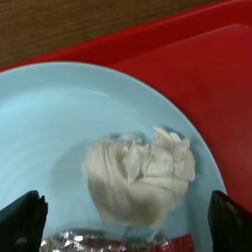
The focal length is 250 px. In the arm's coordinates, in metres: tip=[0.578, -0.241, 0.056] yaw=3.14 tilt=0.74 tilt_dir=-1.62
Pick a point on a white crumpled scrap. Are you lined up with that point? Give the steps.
White crumpled scrap: at (138, 177)
Where the gripper would land if lowered vertically: (121, 197)
Error right in the picture ~ 0.010 m
Error up in the picture ~ 0.012 m
Picture right, in the arm's axes = (cos(yaw), sin(yaw)) = (cos(3.14), sin(3.14)) = (-1.000, 0.002)
Picture up, in the arm's axes = (-sin(yaw), cos(yaw)) = (-0.002, -1.000)
Move = error right * picture right + error up * picture up = 0.010 * (-1.000, 0.002) + 0.012 * (-0.002, -1.000) = (-0.010, -0.012) m
New position = tip + move = (0.578, -0.241) + (-0.010, -0.012) = (0.568, -0.253) m
Distance to move = sqrt((-0.010)**2 + (-0.012)**2) = 0.016 m
Lined up (within 0.02 m)? 0.016 < 0.02, so yes
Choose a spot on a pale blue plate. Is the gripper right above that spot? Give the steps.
Pale blue plate: at (14, 146)
Where the gripper would land if lowered vertically: (121, 197)
Error right in the picture ~ -0.067 m
Error up in the picture ~ 0.029 m
Picture right, in the arm's axes = (cos(yaw), sin(yaw)) = (cos(3.14), sin(3.14)) = (-1.000, 0.002)
Picture up, in the arm's axes = (-sin(yaw), cos(yaw)) = (-0.002, -1.000)
Move = error right * picture right + error up * picture up = -0.067 * (-1.000, 0.002) + 0.029 * (-0.002, -1.000) = (0.067, -0.029) m
New position = tip + move = (0.578, -0.241) + (0.067, -0.029) = (0.645, -0.270) m
Distance to move = sqrt(0.067**2 + (-0.029)**2) = 0.073 m
Lined up (within 0.02 m)? 0.073 >= 0.02, so no
